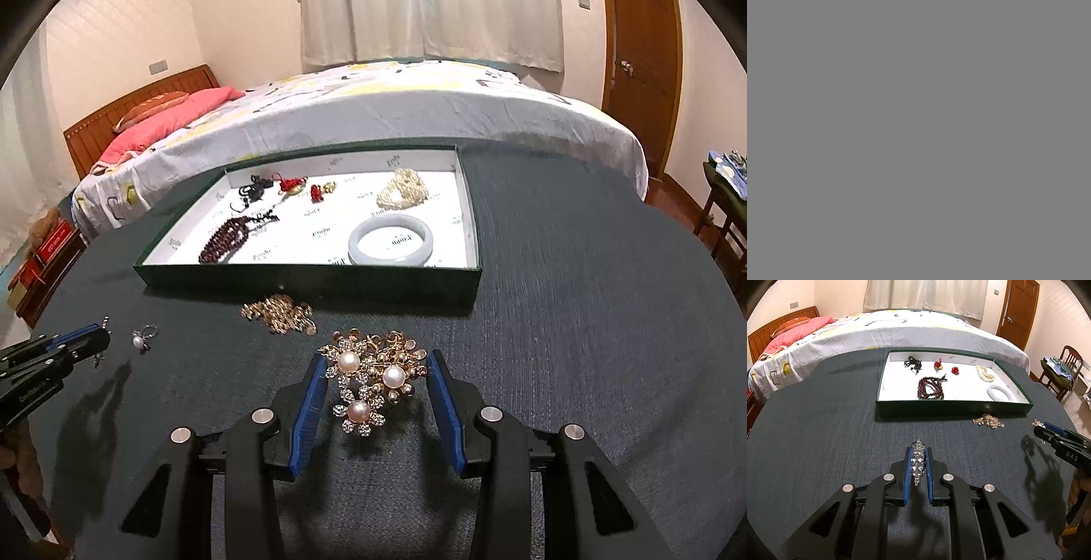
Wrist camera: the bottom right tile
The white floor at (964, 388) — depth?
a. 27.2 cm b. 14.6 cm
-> a. 27.2 cm
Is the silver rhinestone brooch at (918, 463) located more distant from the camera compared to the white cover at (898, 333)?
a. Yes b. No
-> b. No
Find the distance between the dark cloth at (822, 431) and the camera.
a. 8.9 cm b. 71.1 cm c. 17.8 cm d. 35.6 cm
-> c. 17.8 cm
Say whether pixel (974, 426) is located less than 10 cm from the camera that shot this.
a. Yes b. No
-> b. No
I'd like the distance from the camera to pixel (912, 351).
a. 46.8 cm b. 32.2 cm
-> b. 32.2 cm
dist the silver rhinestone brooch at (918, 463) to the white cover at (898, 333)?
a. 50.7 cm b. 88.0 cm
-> a. 50.7 cm
